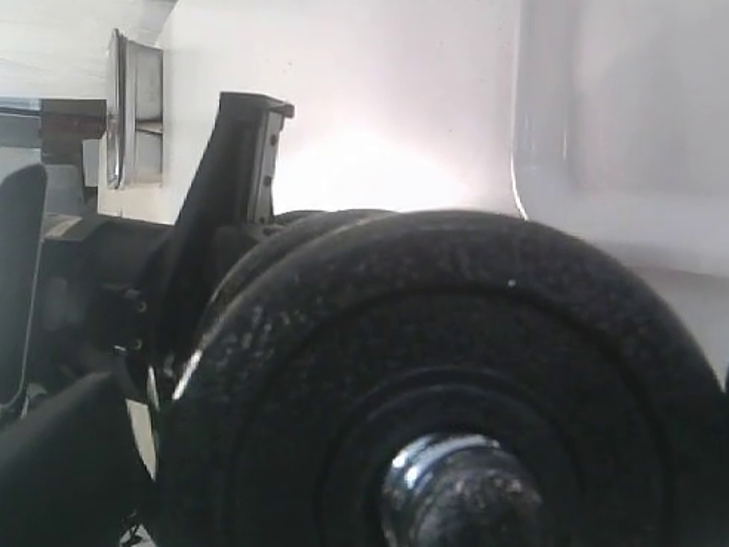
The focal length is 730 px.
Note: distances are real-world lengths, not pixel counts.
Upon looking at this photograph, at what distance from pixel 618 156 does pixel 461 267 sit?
14.5 centimetres

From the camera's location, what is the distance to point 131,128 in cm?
113.0

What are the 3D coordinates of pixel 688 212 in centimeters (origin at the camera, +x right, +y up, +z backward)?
(8.8, 1.7, -19.6)

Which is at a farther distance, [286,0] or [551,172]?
[286,0]

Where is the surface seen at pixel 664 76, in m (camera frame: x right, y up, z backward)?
(0.086, 0.056, -0.204)

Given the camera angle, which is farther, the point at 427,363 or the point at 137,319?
the point at 137,319

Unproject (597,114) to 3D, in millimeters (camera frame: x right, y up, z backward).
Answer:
(75, 51, -229)

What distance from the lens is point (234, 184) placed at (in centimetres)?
25.2

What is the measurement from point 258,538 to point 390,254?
0.04m

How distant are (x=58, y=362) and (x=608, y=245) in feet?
0.62

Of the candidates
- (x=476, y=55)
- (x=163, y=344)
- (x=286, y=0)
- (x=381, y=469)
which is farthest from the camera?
(x=286, y=0)

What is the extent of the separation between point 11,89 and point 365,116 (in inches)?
65.65

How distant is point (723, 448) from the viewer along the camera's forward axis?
97 millimetres

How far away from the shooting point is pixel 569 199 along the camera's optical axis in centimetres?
24.1

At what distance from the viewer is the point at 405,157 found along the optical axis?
0.35 m

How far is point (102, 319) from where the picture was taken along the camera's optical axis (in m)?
0.25

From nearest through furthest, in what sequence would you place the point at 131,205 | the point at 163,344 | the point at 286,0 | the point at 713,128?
the point at 713,128
the point at 163,344
the point at 286,0
the point at 131,205

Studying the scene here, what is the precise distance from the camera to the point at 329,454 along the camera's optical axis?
0.09 m

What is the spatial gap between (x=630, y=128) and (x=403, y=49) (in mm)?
170

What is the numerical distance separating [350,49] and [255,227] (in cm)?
21.3

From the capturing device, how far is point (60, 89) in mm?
1769

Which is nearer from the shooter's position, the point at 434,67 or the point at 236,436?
the point at 236,436

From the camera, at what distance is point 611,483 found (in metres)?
0.10
